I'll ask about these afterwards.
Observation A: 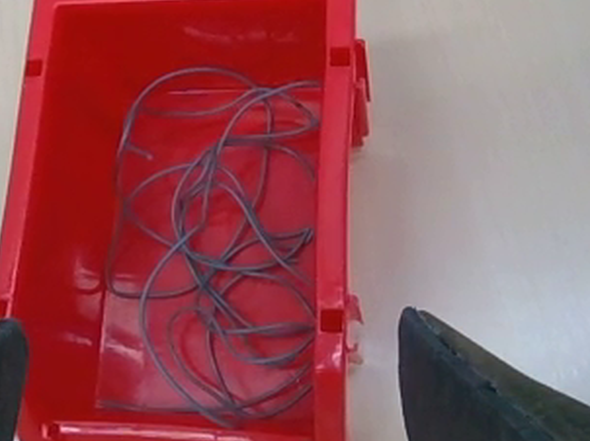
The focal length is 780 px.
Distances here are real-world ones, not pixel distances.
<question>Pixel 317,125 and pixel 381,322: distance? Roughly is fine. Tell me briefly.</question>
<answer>Around 0.09m, point to point.</answer>
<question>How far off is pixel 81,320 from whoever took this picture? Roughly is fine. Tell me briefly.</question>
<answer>About 0.30m.</answer>
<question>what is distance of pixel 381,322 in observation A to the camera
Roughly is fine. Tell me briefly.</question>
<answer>Roughly 0.31m.</answer>
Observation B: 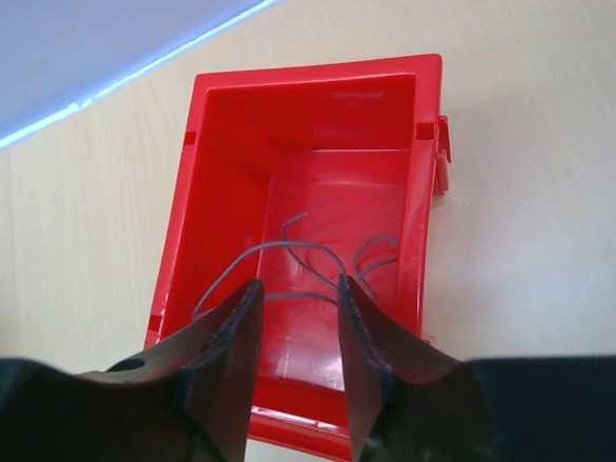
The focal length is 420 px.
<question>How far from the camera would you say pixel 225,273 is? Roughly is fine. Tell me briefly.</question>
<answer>0.23m from the camera.</answer>
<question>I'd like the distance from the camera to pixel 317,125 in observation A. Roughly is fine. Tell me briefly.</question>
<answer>Maybe 0.33m.</answer>
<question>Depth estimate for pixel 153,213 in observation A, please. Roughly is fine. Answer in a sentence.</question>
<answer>I'd estimate 0.33m.</answer>
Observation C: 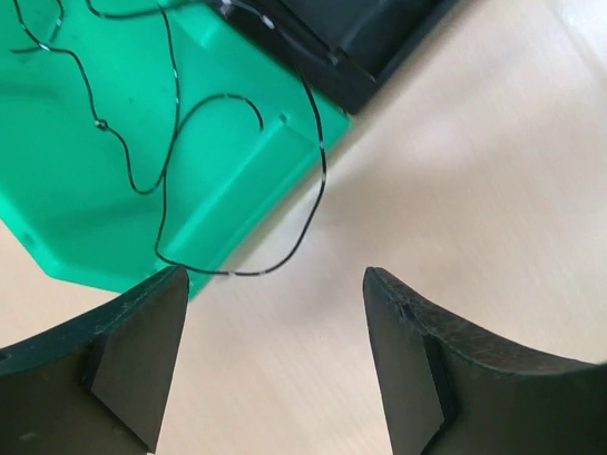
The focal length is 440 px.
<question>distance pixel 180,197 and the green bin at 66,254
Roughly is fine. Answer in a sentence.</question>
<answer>My estimate is 0.07m.</answer>
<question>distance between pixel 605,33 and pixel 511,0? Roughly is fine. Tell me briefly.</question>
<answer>Straight line: 0.04m.</answer>
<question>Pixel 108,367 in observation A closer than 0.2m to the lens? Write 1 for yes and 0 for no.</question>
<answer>0</answer>
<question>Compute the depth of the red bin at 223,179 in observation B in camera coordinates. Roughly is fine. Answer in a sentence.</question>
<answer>I'd say 0.22m.</answer>
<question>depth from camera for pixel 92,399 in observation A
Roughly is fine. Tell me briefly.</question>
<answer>Close to 0.31m.</answer>
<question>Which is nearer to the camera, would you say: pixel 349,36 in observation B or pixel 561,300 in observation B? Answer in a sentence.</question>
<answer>That's pixel 561,300 in observation B.</answer>
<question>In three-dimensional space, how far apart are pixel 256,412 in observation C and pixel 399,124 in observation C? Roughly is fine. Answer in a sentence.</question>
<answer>The distance is about 0.18m.</answer>
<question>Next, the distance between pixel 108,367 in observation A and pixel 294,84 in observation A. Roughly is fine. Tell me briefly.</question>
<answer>0.14m</answer>
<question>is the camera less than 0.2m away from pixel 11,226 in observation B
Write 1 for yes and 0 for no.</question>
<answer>0</answer>
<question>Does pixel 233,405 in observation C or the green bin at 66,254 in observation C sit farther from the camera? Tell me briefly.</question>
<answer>Farther: pixel 233,405 in observation C</answer>
